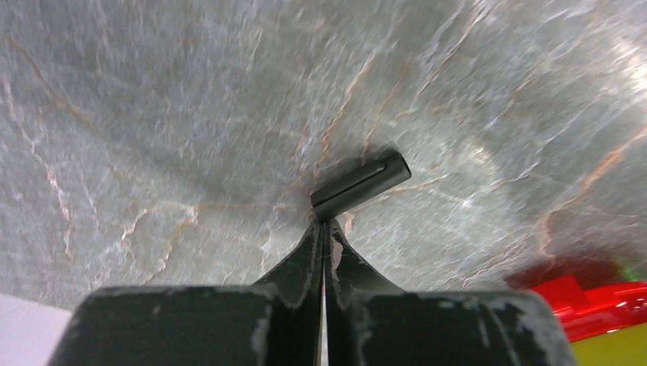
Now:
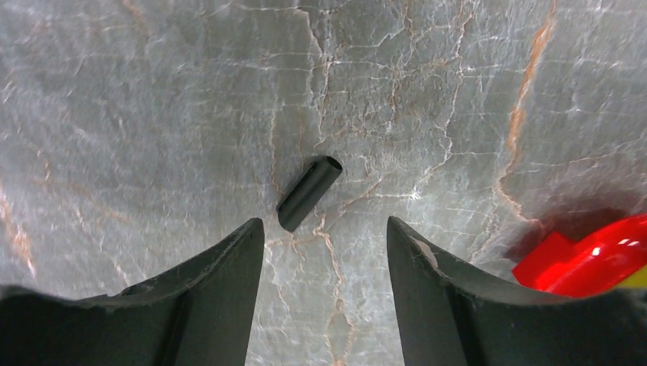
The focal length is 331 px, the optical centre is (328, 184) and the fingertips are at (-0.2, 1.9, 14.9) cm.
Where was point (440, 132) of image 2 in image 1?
[536, 147]
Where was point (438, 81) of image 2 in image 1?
[574, 91]
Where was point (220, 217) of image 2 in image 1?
[233, 160]
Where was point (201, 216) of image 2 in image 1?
[208, 150]
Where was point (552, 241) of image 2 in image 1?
[565, 281]
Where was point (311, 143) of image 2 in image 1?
[397, 109]
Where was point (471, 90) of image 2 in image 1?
[596, 114]
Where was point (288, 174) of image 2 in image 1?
[347, 135]
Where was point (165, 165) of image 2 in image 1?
[185, 67]
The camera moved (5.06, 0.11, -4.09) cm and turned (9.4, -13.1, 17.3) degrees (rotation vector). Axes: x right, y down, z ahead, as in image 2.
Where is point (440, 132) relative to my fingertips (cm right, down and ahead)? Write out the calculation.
Match in image 1: (536, 147)
Lens distortion: small
Without the rotation = (536, 147) rotated by (-9.4, 13.1, -17.3) degrees = (636, 116)
Parallax in x = 636 - 440 = 196 px
Pixels from centre = 636 - 328 = 308 px
Depth = (focal length · move right - pixels from centre · move ahead) / parallax = (331 · 5.06 - 308 · (-4.09)) / 196 = (1674.86 - (-1259.72)) / 196 = 2934.58 / 196 = 15.0 cm
Right of the camera = (x - centre x) · depth / focal length = (440 - 328) · 15.0 / 331 = 5.1 cm
Down from the camera = (y - centre y) · depth / focal length = (132 - 184) · 15.0 / 331 = -2.4 cm
Offset = (right, down, depth) - fingertips = (5.1, -2.4, 15.0) - (-0.2, 1.9, 14.9) = (5.3, -4.3, 0.1) cm
If I closed now, would that point be between the fingertips? no
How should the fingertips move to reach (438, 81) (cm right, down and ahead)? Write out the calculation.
Match in image 1: (574, 91)
Lens distortion: small
Without the rotation = (574, 91) rotated by (-9.4, 13.1, -17.3) degrees = (656, 43)
Parallax in x = 656 - 438 = 218 px
Pixels from centre = 656 - 328 = 328 px
Depth = (focal length · move right - pixels from centre · move ahead) / parallax = (331 · 5.06 - 328 · (-4.09)) / 218 = (1674.86 - (-1341.52)) / 218 = 3016.38 / 218 = 13.8 cm
Right of the camera = (x - centre x) · depth / focal length = (438 - 328) · 13.8 / 331 = 4.6 cm
Down from the camera = (y - centre y) · depth / focal length = (81 - 184) · 13.8 / 331 = -4.3 cm
Offset = (right, down, depth) - fingertips = (4.6, -4.3, 13.8) - (-0.2, 1.9, 14.9) = (4.8, -6.2, -1.1) cm
If I closed now, would that point be between the fingertips? no
